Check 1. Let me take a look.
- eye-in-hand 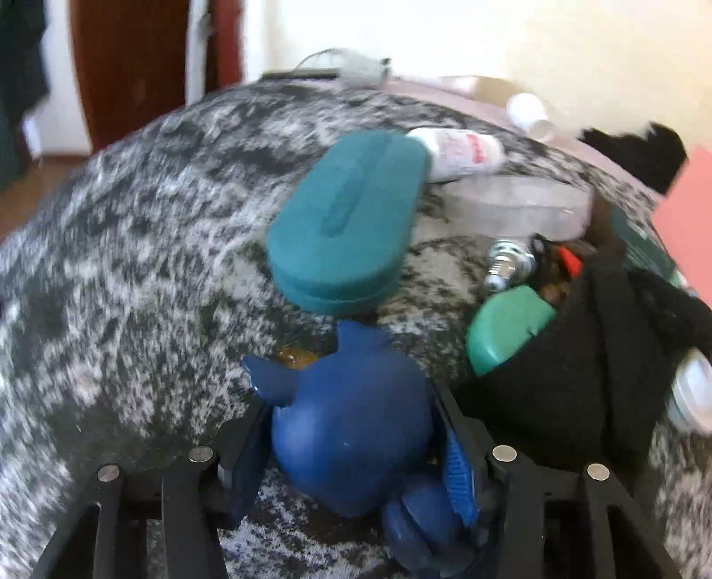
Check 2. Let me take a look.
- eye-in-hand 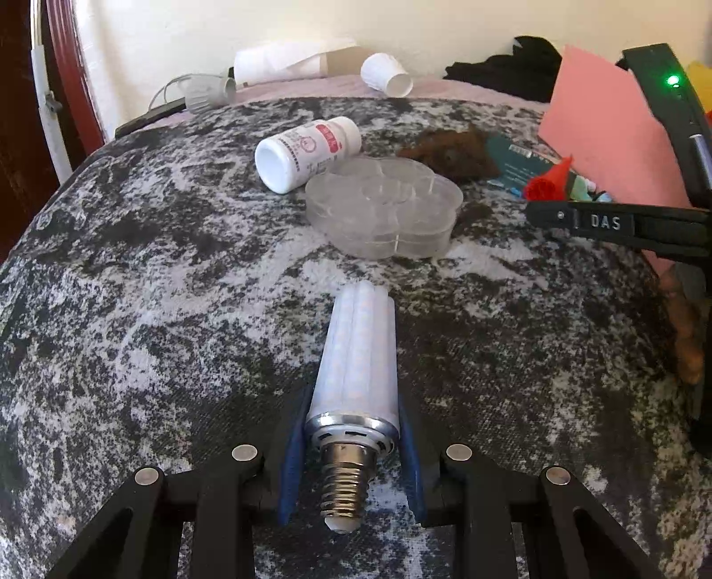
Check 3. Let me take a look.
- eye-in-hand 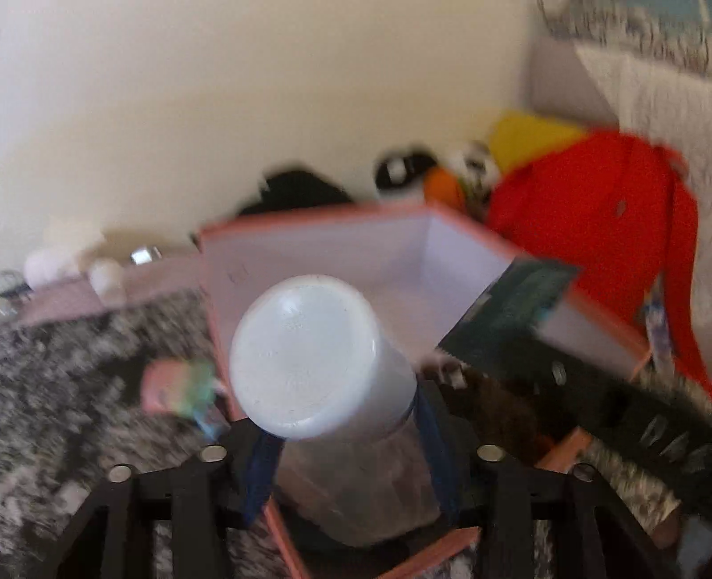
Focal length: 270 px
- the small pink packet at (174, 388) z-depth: 0.267 meters.
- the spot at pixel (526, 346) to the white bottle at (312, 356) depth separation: 0.049 meters.
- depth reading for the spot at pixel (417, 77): 0.561 meters.
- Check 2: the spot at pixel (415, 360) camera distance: 0.134 meters.
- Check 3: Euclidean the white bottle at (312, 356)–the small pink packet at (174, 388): 0.261 meters.
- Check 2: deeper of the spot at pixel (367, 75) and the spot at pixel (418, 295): The spot at pixel (367, 75).
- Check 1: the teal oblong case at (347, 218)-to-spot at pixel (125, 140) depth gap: 0.130 meters.
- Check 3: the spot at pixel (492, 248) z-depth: 0.336 meters.
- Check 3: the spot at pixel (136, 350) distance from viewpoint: 0.315 meters.
